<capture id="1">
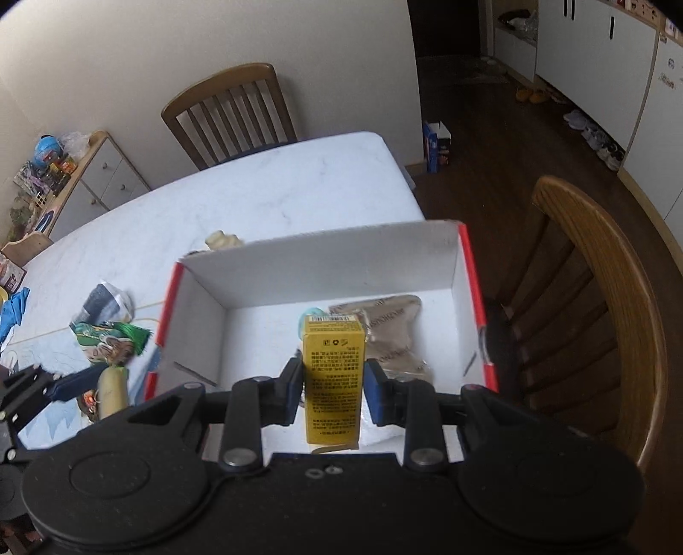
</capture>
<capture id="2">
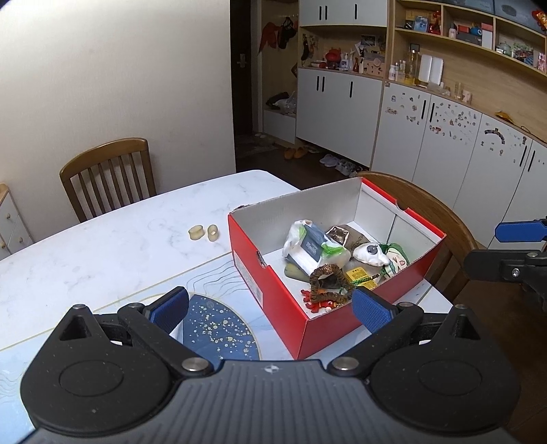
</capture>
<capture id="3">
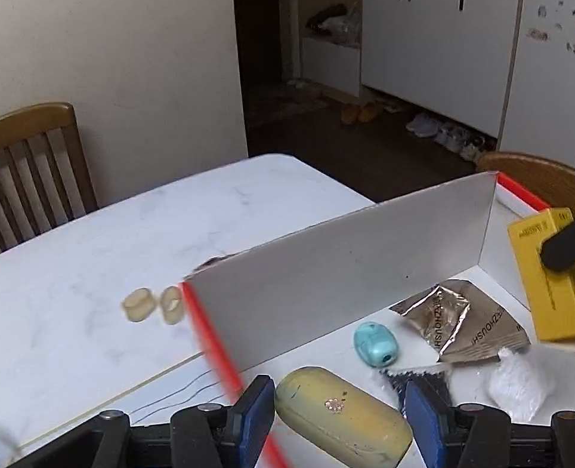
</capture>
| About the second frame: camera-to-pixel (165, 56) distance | 94.8 centimetres. |
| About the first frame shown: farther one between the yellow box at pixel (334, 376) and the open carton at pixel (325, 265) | The open carton. |
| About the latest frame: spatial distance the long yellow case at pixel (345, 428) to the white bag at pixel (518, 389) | 22.1 centimetres. |
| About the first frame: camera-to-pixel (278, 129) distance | 111.8 centimetres. |
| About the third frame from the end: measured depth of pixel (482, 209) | 129.7 centimetres. |
